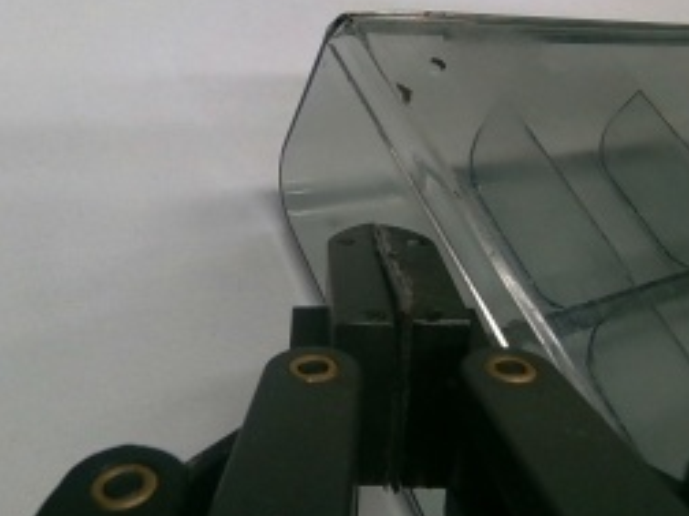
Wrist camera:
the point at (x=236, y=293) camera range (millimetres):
130
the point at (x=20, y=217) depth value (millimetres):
121
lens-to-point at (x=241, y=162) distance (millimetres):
152
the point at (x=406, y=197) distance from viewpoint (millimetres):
99
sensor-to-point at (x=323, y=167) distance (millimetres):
119
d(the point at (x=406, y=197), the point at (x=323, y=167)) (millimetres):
26
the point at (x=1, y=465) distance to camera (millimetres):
95
